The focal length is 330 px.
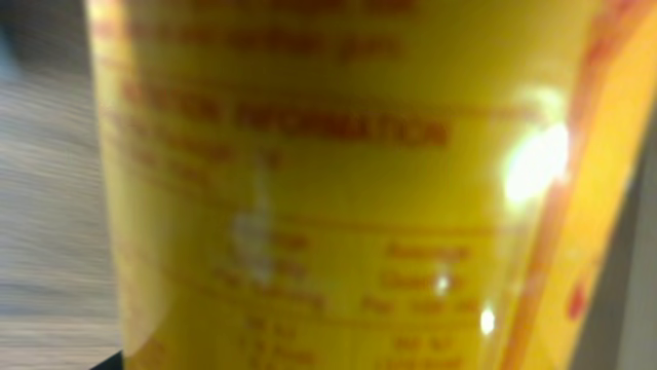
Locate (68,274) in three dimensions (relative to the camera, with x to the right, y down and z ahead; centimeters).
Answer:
(-10.3, 3.7, 13.2)

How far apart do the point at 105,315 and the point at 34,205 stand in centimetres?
5.3

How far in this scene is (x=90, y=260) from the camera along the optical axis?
0.448ft

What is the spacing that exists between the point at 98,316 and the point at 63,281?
0.020 metres

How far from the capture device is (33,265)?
127mm

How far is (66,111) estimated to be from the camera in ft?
0.428

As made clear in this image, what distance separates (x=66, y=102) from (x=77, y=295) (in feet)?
0.255

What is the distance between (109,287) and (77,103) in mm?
77

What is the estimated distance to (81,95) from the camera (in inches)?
5.23

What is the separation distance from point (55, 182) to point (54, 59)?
4.8 cm

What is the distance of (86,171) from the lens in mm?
134

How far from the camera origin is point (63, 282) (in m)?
0.132

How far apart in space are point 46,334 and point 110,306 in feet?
0.072

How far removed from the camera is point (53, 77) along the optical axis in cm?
12.8

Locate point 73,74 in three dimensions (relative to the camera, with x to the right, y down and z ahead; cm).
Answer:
(-10.0, -4.3, 13.1)

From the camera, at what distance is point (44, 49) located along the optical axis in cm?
12.6

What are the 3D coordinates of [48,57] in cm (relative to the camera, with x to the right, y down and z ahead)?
(-10.6, -4.9, 12.7)

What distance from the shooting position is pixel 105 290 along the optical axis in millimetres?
139
